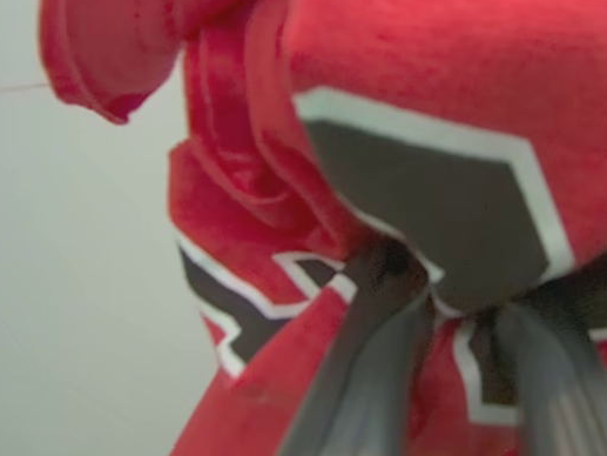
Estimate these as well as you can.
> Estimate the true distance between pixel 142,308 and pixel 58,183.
~17.9 cm
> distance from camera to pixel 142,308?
~77.7 cm
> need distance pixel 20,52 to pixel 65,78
~62.3 cm
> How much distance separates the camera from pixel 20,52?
~65.7 cm
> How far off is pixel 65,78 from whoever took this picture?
~10.7 cm
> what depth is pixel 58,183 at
~70.7 cm
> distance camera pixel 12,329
~73.7 cm
